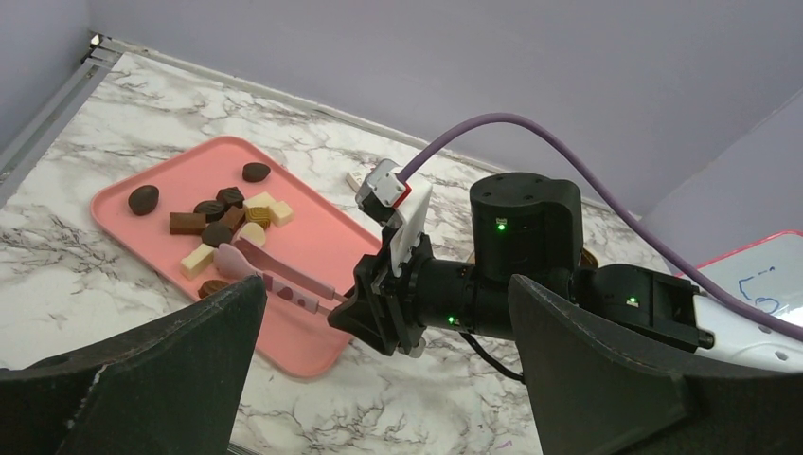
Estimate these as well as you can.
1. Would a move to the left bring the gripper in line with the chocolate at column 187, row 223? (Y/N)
Y
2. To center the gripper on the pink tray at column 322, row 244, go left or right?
left
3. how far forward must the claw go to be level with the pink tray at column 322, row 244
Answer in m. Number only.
0.249
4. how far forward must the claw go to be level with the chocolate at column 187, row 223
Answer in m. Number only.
0.215
